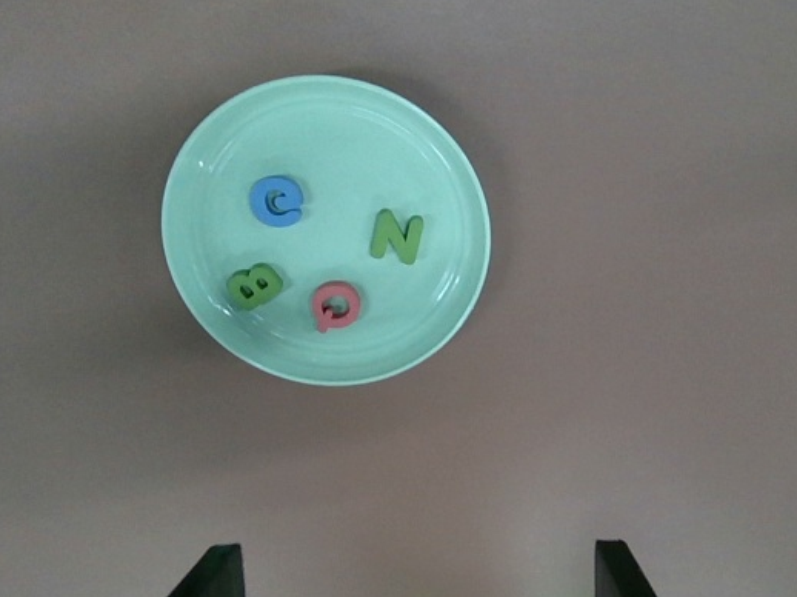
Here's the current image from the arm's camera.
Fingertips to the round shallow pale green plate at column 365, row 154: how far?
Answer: about 10.5in
